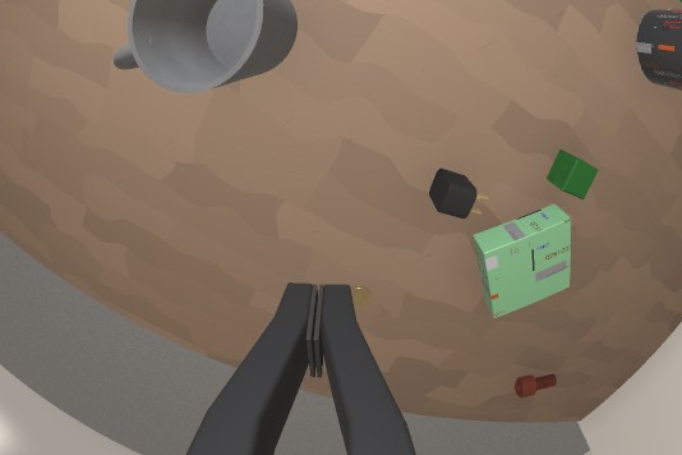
(1) Find the offset of the spot at 196,114 from the fingertip point, expressed in the gripper frame. Give it in m. Number only. Positive means right and down and forward.
Solution: -0.109, -0.039, 0.153
(2) How much lateral travel brings the tool tip in line with the box at 525,260, in m? Number only. Use signs: + is right.
Solution: 0.160
(3) Is the cube at 571,174 on the left or right of the gripper as seen in the photo?
Solution: right
(4) Lateral offset direction of the coin relative to the TCP: left or right?
Solution: right
(5) How far left or right, up or down, and forward or back must the fingertips move to reach the mug, in m? Number only. Count right and down and forward as positive.
Solution: -0.093, -0.109, 0.150
(6) Forward gap along the approach axis between gripper tips and the coin, in m? Number only.
Solution: 0.145
(7) L/R offset to the charger from the tips, in m? Number only. Count right as positive.
Solution: 0.083
